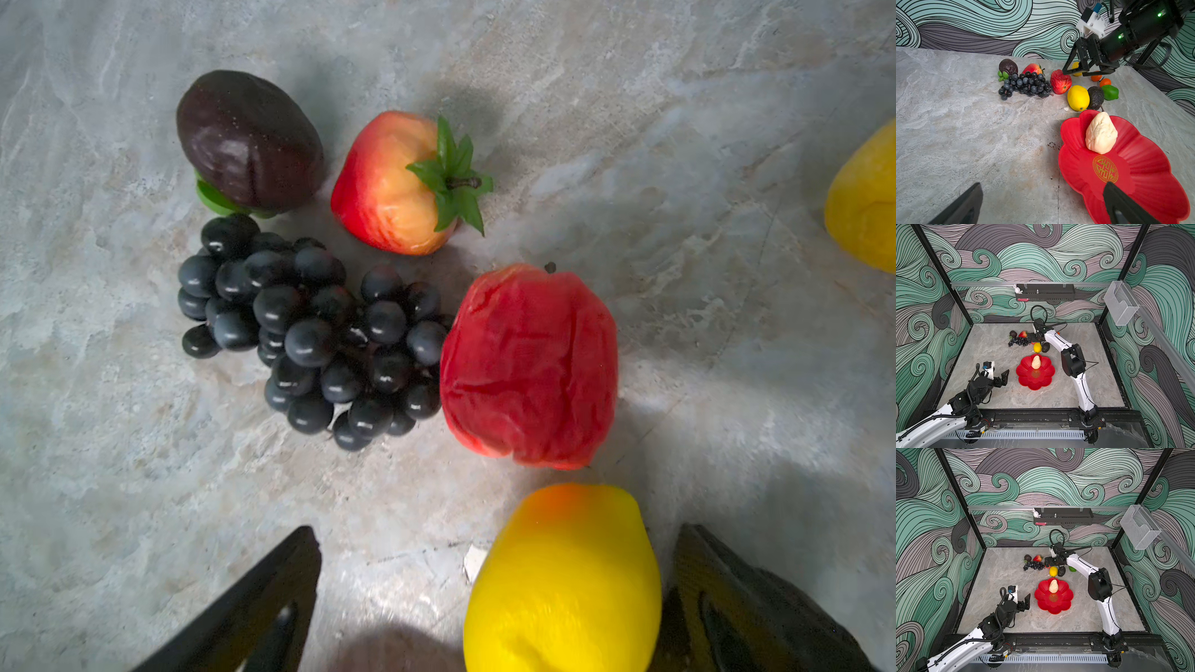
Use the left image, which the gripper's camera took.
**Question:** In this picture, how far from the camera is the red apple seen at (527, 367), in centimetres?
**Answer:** Approximately 11.9 centimetres

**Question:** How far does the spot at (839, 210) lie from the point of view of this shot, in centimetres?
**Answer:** Approximately 12.6 centimetres

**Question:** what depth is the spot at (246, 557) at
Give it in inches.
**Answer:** Approximately 8.8 inches

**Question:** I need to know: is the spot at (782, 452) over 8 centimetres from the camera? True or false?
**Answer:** True

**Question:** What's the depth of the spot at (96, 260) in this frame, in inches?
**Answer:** Approximately 11.2 inches

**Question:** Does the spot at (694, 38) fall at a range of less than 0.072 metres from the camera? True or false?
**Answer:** False

